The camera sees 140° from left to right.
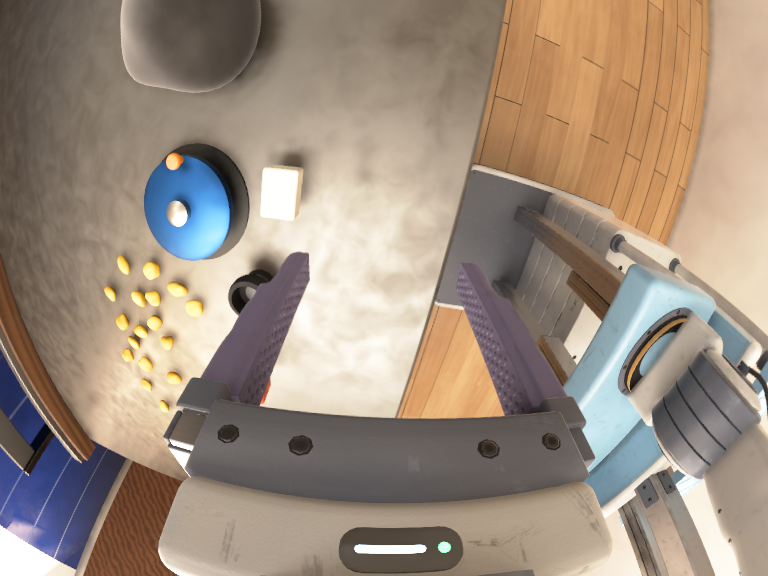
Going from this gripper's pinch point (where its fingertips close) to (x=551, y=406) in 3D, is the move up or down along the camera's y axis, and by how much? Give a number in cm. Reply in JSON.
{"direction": "down", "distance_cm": 4.2}

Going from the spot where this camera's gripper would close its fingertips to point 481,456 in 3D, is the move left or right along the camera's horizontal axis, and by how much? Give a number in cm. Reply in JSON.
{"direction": "right", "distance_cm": 1.9}

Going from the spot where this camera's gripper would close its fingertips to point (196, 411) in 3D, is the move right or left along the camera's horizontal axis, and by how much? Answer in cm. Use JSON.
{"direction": "left", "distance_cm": 4.7}

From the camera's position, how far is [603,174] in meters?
1.135

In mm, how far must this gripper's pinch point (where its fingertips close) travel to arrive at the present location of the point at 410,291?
348

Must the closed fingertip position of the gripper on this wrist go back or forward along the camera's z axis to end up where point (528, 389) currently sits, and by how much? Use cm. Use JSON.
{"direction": "back", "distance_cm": 8.4}

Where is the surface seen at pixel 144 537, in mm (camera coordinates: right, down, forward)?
(-1197, 1247, 871)

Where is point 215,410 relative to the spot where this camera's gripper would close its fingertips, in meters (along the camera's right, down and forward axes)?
(-0.036, 0.035, -0.111)

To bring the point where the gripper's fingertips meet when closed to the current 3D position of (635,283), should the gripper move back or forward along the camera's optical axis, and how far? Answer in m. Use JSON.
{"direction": "forward", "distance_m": 0.078}

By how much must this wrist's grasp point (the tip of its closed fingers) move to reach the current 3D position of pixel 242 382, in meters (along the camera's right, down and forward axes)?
(-0.040, 0.035, -0.089)

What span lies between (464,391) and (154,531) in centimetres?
193.4

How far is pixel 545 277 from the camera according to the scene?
97.2cm

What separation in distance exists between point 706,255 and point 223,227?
197.5 cm

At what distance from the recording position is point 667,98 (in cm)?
90.0

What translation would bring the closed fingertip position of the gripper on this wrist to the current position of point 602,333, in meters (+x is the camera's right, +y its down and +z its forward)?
(0.242, 0.060, 0.119)

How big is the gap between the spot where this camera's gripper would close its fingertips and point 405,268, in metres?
0.327

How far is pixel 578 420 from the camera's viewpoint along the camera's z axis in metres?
0.070

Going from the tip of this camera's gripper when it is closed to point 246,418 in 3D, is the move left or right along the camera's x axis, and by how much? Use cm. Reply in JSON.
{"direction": "left", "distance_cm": 2.9}

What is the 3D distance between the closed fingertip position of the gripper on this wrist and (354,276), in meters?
0.335

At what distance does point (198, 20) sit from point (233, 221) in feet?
1.008
